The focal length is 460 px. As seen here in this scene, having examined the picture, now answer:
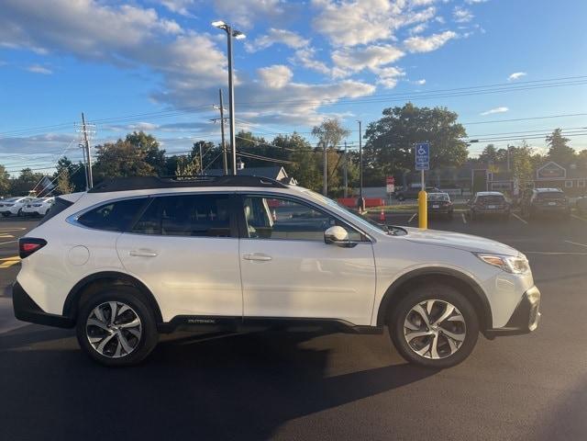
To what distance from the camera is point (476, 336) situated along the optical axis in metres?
4.16

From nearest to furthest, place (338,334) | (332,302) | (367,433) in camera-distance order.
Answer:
1. (367,433)
2. (332,302)
3. (338,334)

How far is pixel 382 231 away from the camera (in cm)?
441

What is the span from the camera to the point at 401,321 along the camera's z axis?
165 inches

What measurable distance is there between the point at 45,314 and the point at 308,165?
2639 inches

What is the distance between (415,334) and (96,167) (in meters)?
79.3

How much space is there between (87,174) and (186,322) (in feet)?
201

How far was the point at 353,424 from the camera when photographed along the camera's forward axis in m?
3.33

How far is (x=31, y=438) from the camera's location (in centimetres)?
321

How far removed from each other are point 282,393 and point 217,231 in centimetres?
157

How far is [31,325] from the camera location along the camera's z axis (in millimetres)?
5863

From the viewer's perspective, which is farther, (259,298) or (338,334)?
(338,334)

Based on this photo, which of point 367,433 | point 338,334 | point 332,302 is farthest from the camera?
point 338,334

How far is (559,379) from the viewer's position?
4.03 m

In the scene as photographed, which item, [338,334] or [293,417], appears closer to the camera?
[293,417]

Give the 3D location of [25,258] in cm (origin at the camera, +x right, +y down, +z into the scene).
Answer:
(-262, 37, 446)

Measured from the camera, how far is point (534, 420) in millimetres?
3359

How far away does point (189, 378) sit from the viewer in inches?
165

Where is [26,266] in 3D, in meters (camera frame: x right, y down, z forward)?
(-2.62, 0.45, 4.48)

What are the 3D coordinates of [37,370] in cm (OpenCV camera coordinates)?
(-248, 145, 442)

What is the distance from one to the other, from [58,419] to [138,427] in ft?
2.20

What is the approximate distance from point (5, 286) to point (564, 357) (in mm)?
8868

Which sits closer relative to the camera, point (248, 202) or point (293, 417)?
point (293, 417)
